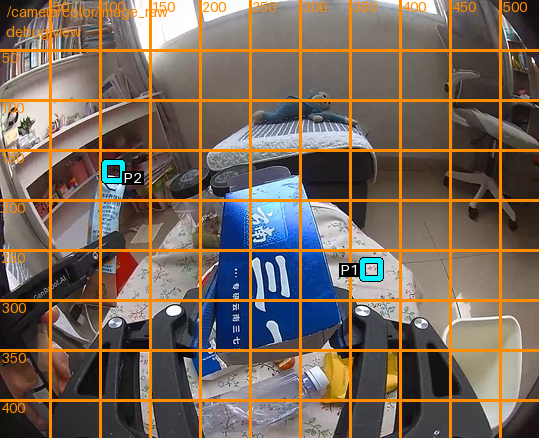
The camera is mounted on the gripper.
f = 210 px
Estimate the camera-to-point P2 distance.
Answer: 105.3 centimeters
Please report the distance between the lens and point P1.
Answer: 33.5 centimeters
